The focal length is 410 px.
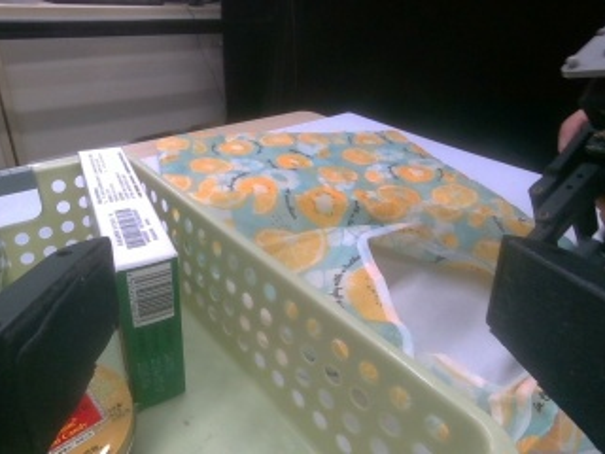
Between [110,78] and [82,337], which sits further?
[110,78]

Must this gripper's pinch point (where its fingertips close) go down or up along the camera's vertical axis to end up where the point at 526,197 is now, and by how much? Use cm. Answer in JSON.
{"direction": "up", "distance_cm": 4.2}

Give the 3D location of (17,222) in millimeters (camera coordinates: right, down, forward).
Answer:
(-190, -3, 255)

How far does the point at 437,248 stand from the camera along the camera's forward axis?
36.7cm

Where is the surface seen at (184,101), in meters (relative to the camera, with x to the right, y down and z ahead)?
(-0.517, -0.549, 1.747)

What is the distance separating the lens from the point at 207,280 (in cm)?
24.2

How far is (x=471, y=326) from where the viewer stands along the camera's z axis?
303mm

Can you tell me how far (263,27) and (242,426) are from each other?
151.6 centimetres

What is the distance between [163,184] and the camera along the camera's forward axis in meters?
0.256

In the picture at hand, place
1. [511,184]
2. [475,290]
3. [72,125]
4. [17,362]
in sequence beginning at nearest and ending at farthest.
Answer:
1. [17,362]
2. [475,290]
3. [511,184]
4. [72,125]

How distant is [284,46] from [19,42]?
0.863 m

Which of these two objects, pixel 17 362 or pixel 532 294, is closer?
pixel 17 362

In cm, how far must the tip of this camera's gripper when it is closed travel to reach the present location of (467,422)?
8.2

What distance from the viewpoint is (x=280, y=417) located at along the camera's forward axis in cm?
21.6

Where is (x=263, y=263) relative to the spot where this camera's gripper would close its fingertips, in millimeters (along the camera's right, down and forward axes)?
(-18, 10, 84)

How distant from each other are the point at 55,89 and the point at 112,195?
4.744ft

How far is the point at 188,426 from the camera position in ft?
0.669

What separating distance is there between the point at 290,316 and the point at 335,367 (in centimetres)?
3.1

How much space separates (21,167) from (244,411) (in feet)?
0.687

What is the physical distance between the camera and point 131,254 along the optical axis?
0.169 metres

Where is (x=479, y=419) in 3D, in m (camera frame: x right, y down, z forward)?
(0.056, 0.061, 0.136)

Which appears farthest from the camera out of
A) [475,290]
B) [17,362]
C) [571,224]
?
[475,290]

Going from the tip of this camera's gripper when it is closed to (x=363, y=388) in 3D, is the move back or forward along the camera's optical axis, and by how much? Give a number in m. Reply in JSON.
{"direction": "forward", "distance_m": 0.055}

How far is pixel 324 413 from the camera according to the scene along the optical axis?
191mm

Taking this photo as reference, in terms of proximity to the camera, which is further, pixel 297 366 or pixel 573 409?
pixel 297 366

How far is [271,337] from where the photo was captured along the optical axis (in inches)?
8.18

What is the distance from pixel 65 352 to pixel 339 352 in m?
0.124
